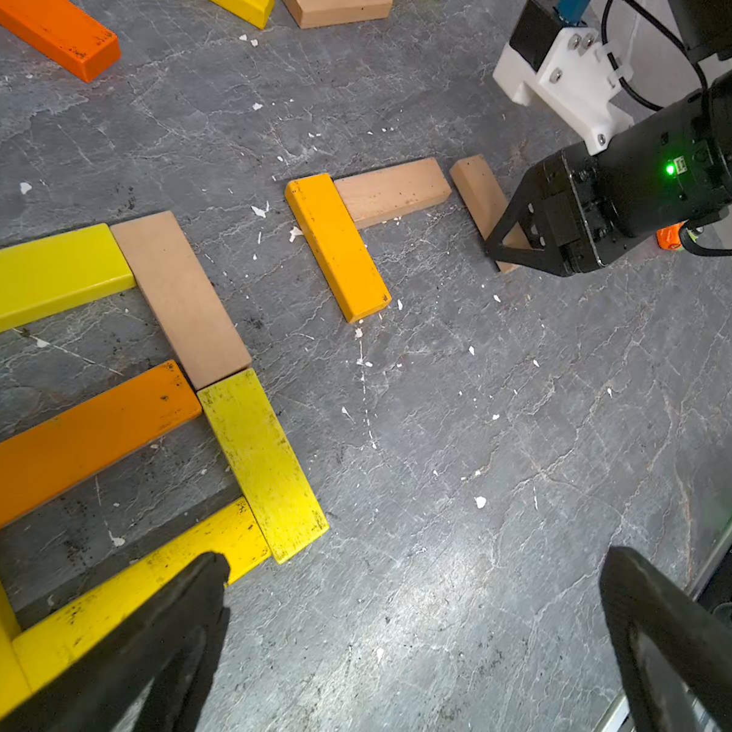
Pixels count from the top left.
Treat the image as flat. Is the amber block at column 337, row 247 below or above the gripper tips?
above
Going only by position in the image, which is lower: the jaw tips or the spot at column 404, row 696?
the spot at column 404, row 696
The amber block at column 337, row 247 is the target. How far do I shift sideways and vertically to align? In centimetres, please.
4.9 centimetres to the left and 2.6 centimetres up
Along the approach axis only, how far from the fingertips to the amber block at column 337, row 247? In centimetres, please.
19.2 centimetres
